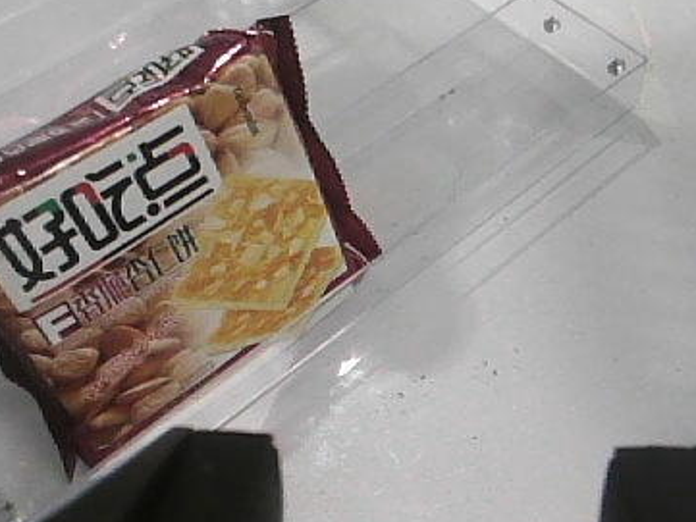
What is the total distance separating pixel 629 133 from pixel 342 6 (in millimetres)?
180

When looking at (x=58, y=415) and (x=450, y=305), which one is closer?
(x=58, y=415)

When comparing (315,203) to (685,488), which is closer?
(685,488)

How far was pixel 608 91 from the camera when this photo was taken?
48.1 cm

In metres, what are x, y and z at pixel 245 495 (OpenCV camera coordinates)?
(-0.011, 0.025, 0.102)

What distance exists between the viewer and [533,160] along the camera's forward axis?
46.4cm

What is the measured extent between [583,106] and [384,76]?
10.6 cm

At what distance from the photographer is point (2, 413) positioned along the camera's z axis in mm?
403

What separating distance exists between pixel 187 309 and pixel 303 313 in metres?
0.06

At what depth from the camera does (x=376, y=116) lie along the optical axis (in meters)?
0.49

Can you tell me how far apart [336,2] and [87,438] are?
29.9cm

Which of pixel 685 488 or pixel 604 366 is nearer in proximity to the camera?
pixel 685 488

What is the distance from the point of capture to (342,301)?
0.42m

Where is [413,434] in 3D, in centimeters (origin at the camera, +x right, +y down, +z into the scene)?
(2.6, 7.0, 38.1)

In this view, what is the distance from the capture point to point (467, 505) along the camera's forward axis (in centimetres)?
36.0

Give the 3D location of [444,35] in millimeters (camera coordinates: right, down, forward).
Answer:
(53, -124, 522)

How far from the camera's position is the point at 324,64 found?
51.5 centimetres

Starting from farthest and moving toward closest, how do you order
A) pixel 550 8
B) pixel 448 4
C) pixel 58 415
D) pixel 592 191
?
1. pixel 448 4
2. pixel 550 8
3. pixel 592 191
4. pixel 58 415

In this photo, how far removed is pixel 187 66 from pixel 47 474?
6.69 inches

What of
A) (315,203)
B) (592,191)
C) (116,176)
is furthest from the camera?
(592,191)

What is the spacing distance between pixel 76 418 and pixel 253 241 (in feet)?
0.29

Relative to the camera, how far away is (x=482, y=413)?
0.38m

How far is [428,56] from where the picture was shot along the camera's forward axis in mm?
514
